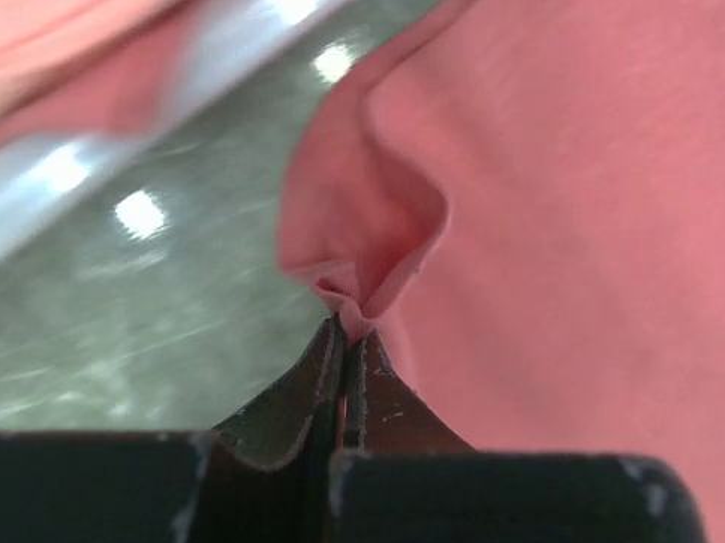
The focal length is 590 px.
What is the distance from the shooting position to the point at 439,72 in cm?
20.5

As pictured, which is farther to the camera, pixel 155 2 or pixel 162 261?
pixel 162 261

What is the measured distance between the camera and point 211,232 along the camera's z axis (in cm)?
20.8

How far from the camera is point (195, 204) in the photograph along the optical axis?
20.5 centimetres

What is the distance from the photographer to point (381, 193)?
0.690 ft

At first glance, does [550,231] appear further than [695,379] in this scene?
No

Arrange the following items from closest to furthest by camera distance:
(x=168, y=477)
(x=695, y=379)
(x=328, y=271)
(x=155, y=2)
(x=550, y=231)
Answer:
(x=168, y=477) → (x=155, y=2) → (x=328, y=271) → (x=550, y=231) → (x=695, y=379)

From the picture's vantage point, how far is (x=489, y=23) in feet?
0.67

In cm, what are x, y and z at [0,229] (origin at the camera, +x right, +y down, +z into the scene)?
(-6.0, -0.7, 9.7)

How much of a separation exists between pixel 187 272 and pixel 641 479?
0.20 m

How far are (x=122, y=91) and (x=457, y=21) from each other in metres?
0.15

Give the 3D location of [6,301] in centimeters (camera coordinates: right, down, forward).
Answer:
(-12.3, 1.0, 20.4)

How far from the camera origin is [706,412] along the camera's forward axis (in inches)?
10.28

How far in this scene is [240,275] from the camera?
0.701ft

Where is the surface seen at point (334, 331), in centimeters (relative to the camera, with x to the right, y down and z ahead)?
(-0.6, 1.4, 13.5)

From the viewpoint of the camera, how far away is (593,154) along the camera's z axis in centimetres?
22.1

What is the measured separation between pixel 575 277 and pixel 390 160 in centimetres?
9.0

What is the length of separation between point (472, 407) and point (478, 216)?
0.08 metres

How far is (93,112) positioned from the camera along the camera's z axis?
0.09m

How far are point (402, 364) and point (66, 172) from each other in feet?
0.51

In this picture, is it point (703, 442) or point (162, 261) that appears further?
point (703, 442)

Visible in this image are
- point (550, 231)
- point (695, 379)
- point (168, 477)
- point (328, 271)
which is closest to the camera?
point (168, 477)

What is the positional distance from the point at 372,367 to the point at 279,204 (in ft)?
0.37
